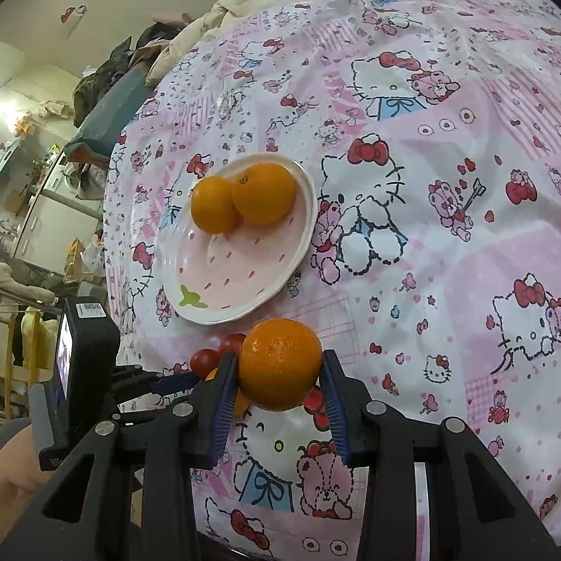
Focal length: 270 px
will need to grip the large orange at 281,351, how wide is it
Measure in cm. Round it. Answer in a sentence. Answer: A gripper closing on the large orange at 281,351 needs an opening of about 3 cm.
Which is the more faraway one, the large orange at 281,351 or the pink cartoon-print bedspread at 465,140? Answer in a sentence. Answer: Ranking the large orange at 281,351 and the pink cartoon-print bedspread at 465,140 by depth, the farther comes out as the pink cartoon-print bedspread.
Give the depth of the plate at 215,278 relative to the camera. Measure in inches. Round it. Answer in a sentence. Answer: The plate at 215,278 has a depth from the camera of 11 in.
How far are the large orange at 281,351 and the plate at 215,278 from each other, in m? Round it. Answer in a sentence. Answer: Going straight from the large orange at 281,351 to the plate at 215,278 covers 0.20 m.
